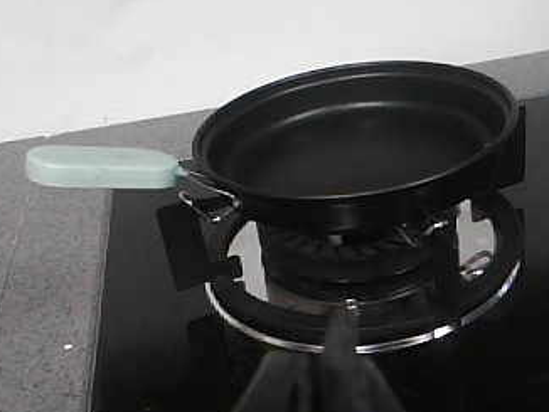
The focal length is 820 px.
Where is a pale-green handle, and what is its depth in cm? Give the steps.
Position in the image: (53, 165)
Edges: (25, 165), (179, 170)
Apparent size = √((179 − 25)² + (170 − 165)²) = 154 px
True size ≈ 6.3 cm
Depth = focal length × true size / apparent size = 820 × 6.3 / 154 = 33.5 cm
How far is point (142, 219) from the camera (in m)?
0.54
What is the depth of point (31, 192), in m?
0.59
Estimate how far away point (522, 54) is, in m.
0.72
